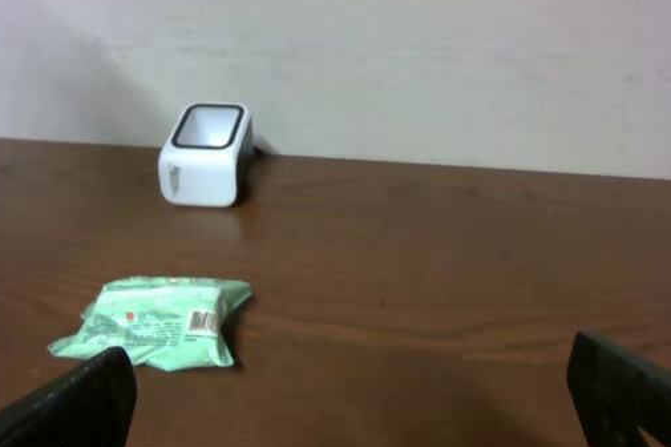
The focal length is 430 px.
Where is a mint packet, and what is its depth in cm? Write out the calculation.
Location: (154, 315)
Edge pixels: (147, 364), (151, 277)
Size in pixels = sqrt((151 - 147)^2 + (364 - 277)^2) = 87 px
Real size: about 6.5 cm
Depth = focal length * real size / size in pixels = 430 * 6.5 / 87 = 32.1 cm
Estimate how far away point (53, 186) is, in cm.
53.8
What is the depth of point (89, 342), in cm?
29.0
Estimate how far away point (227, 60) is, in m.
0.581
